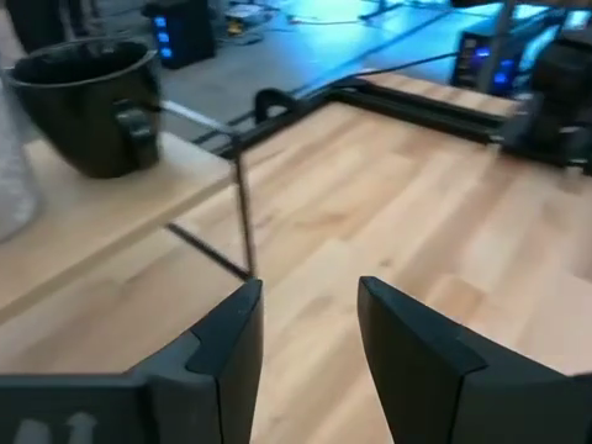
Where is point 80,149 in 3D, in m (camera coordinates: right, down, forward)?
(-0.168, -0.056, 0.300)

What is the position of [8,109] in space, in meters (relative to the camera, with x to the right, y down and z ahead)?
(-0.193, -0.076, 0.255)

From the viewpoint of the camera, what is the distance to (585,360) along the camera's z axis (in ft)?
1.217

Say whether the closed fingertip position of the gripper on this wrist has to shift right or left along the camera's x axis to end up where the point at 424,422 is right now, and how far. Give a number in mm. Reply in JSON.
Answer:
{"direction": "right", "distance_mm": 19}

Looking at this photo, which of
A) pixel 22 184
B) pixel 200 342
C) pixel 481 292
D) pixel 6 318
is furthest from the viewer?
pixel 481 292

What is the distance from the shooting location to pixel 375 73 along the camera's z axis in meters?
0.906

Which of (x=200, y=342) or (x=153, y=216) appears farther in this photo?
(x=153, y=216)

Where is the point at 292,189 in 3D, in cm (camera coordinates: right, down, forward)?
(-0.6, -4.7, 58.1)

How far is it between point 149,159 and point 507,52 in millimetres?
2035

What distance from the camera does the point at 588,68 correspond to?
515 mm

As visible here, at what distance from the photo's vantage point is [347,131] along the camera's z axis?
712mm

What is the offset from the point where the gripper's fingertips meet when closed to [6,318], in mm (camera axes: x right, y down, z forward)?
(-182, 39, 123)

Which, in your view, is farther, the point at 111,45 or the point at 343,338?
the point at 343,338

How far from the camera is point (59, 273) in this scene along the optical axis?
0.823ft

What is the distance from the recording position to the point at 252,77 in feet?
10.794

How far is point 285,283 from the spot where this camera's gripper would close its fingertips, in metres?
0.336

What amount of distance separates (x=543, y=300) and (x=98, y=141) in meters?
0.449

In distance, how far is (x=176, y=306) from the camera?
1.370 feet

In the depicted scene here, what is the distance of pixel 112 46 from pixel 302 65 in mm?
3334

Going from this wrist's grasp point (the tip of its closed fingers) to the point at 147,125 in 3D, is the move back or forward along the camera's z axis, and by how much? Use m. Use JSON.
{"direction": "forward", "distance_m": 0.189}

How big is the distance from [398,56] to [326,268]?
3446 millimetres

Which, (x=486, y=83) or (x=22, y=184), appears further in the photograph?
(x=486, y=83)

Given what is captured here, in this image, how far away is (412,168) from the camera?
617 millimetres

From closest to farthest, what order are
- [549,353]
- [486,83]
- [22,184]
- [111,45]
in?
[22,184]
[111,45]
[549,353]
[486,83]

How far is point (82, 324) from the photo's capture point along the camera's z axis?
1.309ft

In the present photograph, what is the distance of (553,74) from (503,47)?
1.531 metres

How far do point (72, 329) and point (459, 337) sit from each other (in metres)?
0.423
